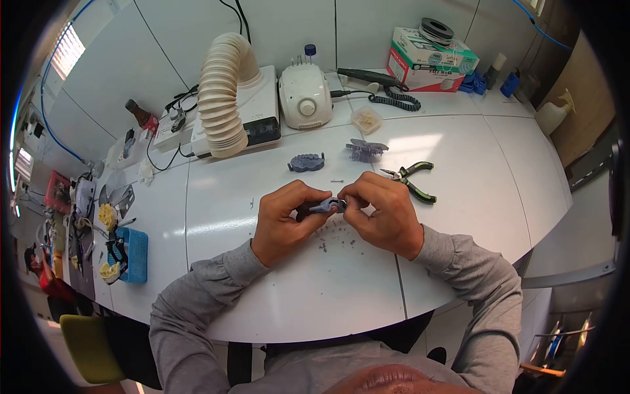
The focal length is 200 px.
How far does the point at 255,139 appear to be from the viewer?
1.197ft

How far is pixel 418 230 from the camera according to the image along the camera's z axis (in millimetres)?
251

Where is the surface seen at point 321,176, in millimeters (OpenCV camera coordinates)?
(7, -27, 374)

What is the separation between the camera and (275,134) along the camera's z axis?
36.7 centimetres

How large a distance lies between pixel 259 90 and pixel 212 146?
189 mm

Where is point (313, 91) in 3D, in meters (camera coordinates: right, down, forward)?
(-0.007, -0.194, 0.360)

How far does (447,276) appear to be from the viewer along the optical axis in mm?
236

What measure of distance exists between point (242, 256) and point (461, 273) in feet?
1.12

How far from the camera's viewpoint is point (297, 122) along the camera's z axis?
386 mm

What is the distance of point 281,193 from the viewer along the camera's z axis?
0.27 m

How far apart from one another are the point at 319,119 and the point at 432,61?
298 mm

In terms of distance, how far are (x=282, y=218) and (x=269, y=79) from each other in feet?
1.03

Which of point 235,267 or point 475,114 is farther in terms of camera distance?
point 475,114

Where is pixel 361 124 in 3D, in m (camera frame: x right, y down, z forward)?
(0.089, -0.132, 0.384)

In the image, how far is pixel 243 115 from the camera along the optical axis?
1.180 ft

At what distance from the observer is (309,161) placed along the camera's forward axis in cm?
36.3

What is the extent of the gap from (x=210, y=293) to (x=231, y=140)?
0.23 m

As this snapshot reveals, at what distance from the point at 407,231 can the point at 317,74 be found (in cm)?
34.3

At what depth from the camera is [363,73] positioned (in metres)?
0.41

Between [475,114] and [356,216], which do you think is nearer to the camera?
[356,216]
